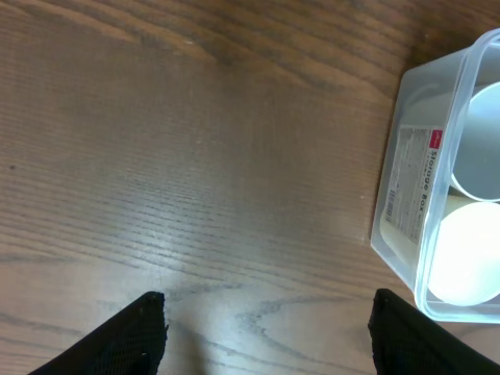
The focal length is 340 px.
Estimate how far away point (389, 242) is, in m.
0.271
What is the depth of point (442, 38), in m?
0.284
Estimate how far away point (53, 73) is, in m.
0.250
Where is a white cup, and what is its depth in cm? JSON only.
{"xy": [481, 241], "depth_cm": 22.7}
